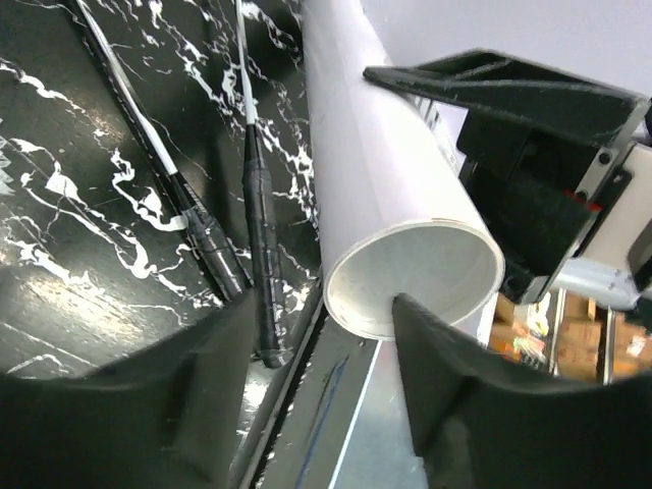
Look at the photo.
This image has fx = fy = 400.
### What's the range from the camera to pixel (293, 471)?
approximately 43.1 cm

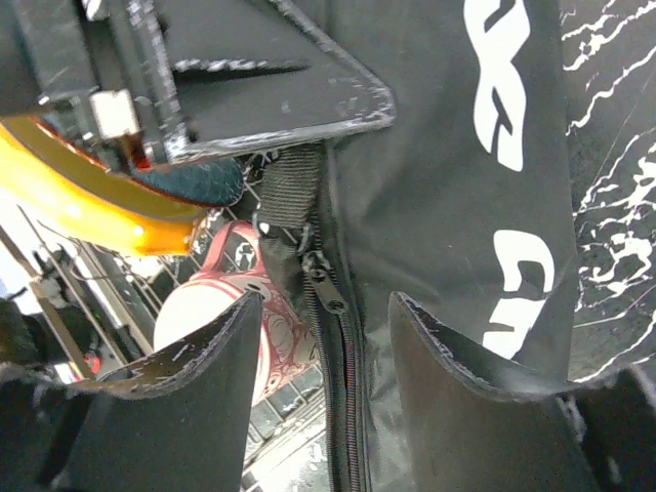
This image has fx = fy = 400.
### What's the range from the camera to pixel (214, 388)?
approximately 8.4 cm

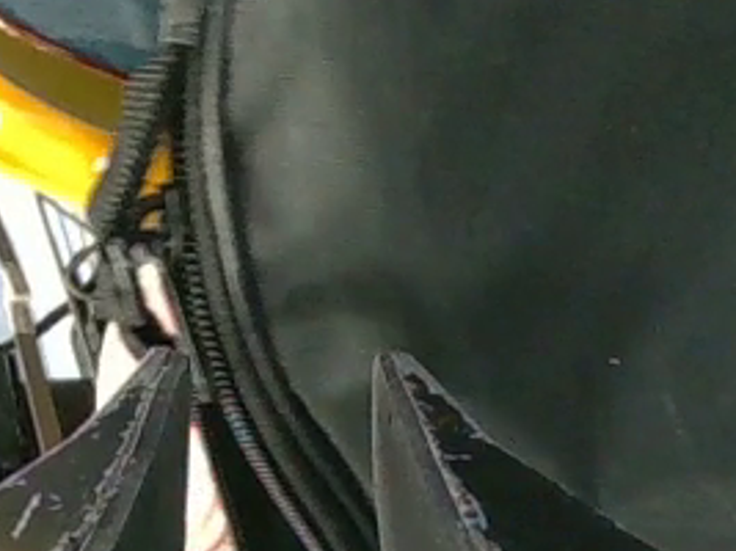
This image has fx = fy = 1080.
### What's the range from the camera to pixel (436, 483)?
approximately 9.6 cm

